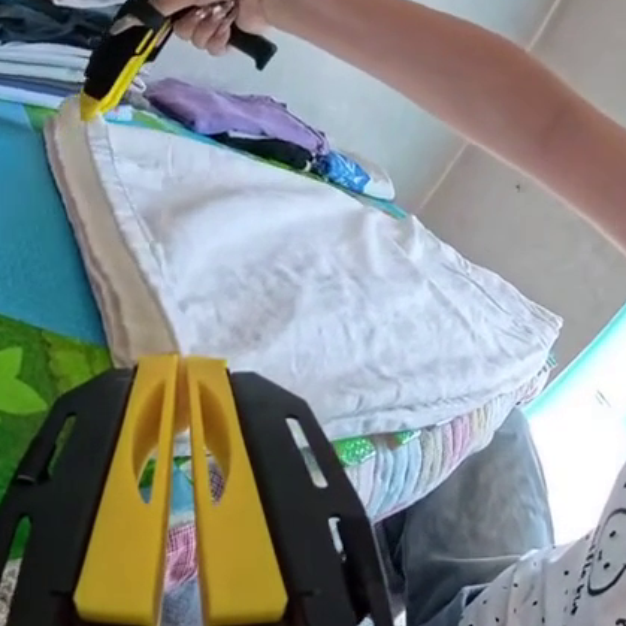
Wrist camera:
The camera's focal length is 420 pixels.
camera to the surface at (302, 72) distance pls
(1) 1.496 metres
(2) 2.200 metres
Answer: 1
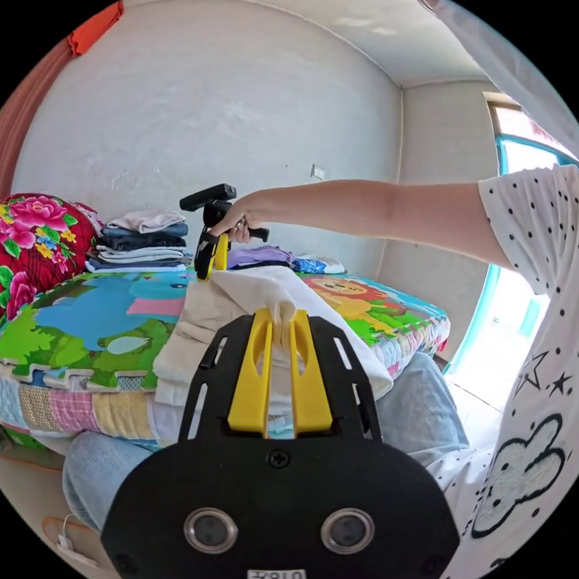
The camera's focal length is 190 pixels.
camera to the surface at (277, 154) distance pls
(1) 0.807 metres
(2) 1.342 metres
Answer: 2
